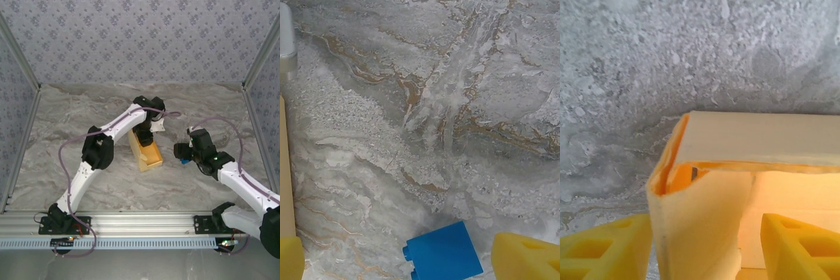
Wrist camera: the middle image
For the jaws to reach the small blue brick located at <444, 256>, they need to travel 30 mm right, 57 mm down and 47 mm forward.
